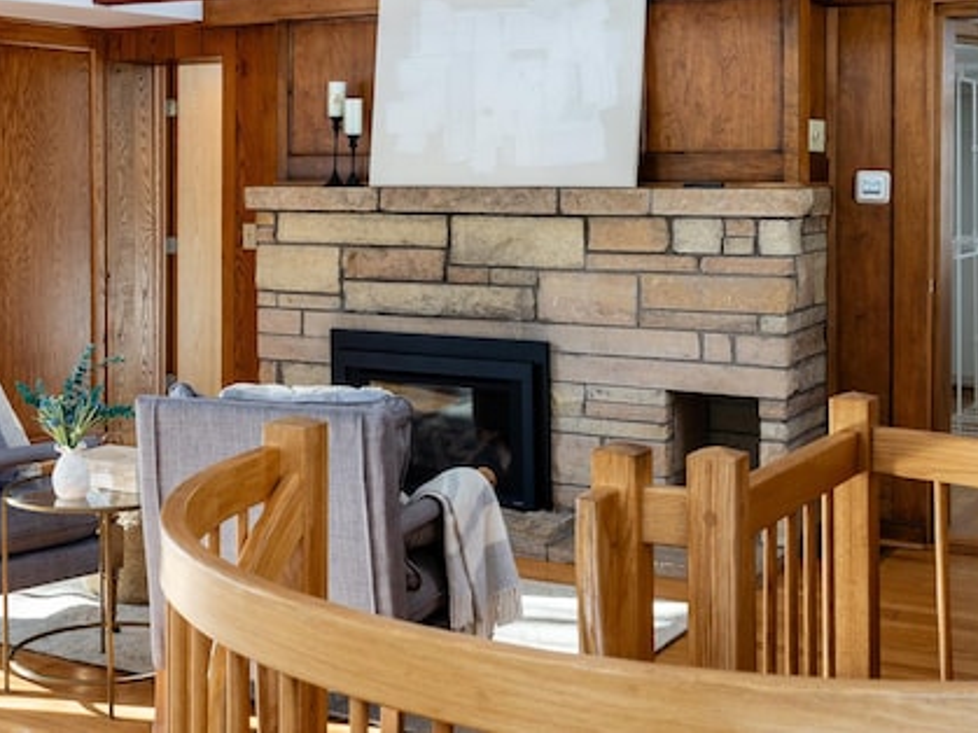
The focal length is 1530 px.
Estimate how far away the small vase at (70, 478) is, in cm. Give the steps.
Edge pixels: (68, 447), (68, 502)
Physical size: about 15.5 cm
Apparent size = 502 - 447 = 55 px
Distance = focal length * physical size / apparent size = 1530 * 15.5 / 55 = 431.2 cm
